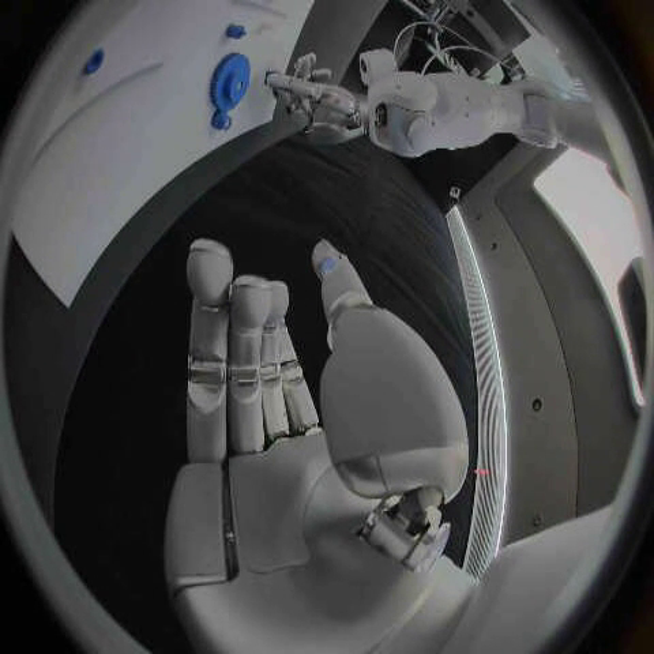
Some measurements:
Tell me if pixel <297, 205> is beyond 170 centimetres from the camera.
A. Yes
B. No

B.

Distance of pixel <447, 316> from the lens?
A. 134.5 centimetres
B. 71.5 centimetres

A.

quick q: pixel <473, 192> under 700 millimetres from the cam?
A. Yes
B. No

B.

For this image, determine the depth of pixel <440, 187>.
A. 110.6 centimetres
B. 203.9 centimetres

B.

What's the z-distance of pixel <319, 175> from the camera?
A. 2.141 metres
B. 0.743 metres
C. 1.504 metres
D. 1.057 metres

D.

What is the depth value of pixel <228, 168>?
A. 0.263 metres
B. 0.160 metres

A.

